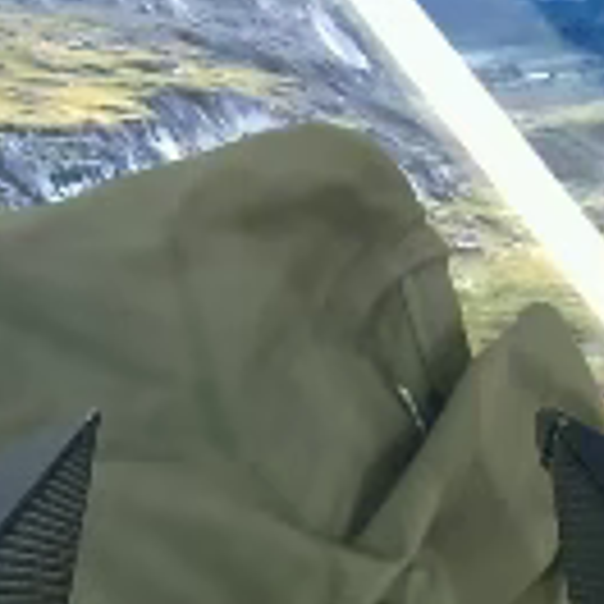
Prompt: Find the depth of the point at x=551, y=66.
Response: I'd estimate 621 mm.

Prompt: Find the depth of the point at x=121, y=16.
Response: I'd estimate 544 mm.

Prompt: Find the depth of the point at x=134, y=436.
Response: I'd estimate 447 mm.

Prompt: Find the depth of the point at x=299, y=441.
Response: I'd estimate 470 mm.

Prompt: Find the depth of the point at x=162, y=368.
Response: I'd estimate 457 mm.

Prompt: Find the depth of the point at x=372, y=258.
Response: I'd estimate 531 mm.

